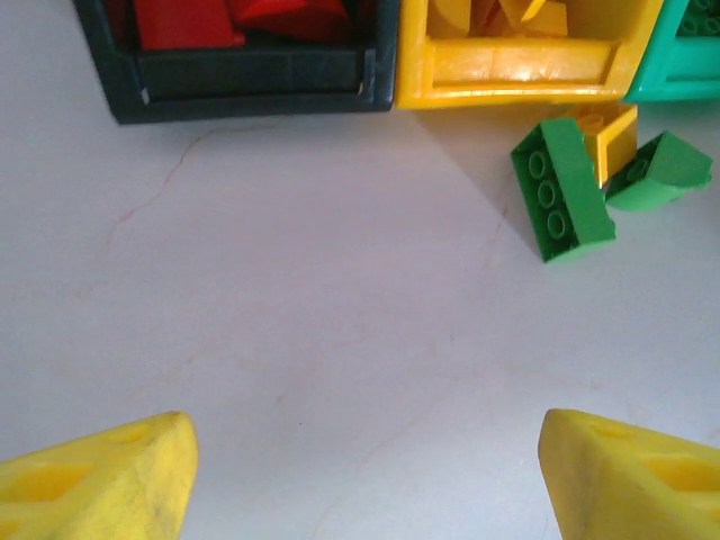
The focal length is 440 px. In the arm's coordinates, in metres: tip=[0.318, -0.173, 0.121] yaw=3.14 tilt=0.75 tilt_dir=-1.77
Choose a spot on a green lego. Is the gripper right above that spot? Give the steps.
Green lego: pixel (570, 222)
Going straight down, the gripper lands at: (325, 415)
Offset right in the picture: about 0.113 m
Offset up in the picture: about 0.086 m
Picture right, in the arm's axes = (cos(yaw), sin(yaw)) = (cos(3.14), sin(3.14)) = (-1.000, 0.002)
Picture up, in the arm's axes = (-sin(yaw), cos(yaw)) = (-0.002, -1.000)
Move = offset right * picture right + offset up * picture up = 0.113 * (-1.000, 0.002) + 0.086 * (-0.002, -1.000) = (-0.113, -0.086) m
Goal = tip + move = (0.318, -0.173) + (-0.113, -0.086) = (0.205, -0.259) m
Length of the move = sqrt((-0.113)^2 + (-0.086)^2) = 0.142 m
Lined up (within 0.02 m)? 0.142 >= 0.02, so no
